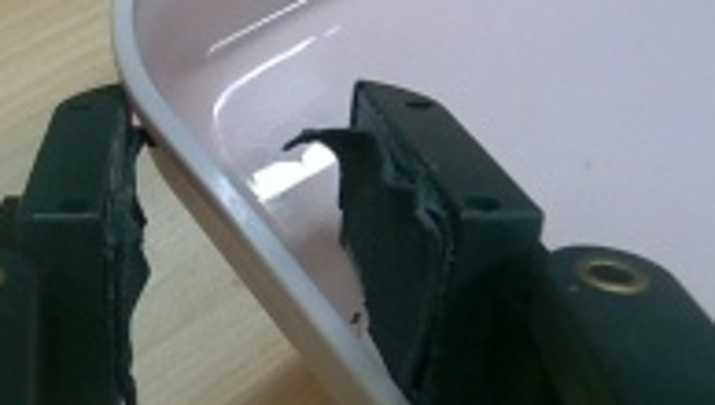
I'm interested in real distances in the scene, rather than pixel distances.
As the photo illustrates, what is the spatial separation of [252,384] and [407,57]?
0.09m

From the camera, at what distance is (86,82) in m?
0.23

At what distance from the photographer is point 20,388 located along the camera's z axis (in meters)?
0.06

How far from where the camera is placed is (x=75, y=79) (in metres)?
0.23

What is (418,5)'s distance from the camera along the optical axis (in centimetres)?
18.1

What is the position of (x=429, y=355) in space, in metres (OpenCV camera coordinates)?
(0.007, 0.017, 0.092)

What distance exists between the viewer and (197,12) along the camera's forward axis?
0.15 m

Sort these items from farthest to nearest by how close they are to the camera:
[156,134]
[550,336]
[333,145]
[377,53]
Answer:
[377,53]
[333,145]
[156,134]
[550,336]

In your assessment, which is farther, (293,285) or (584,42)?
(584,42)

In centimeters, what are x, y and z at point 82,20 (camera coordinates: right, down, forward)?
(-8.5, -5.7, 23.6)

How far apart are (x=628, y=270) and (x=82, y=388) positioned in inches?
2.20

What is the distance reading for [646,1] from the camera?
0.646 ft

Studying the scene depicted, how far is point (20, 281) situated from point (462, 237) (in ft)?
0.15

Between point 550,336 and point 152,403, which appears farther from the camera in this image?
point 152,403

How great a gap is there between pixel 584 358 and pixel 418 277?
0.079ft

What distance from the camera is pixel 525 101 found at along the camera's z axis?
179 millimetres

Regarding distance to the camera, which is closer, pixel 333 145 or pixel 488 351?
pixel 488 351

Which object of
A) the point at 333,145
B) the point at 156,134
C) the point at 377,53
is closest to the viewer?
the point at 156,134

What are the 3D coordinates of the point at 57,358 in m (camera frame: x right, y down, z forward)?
(-0.031, 0.016, 0.079)

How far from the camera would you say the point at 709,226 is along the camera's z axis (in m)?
0.17

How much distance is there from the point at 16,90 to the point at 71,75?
0.02 meters

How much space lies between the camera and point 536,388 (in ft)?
0.28
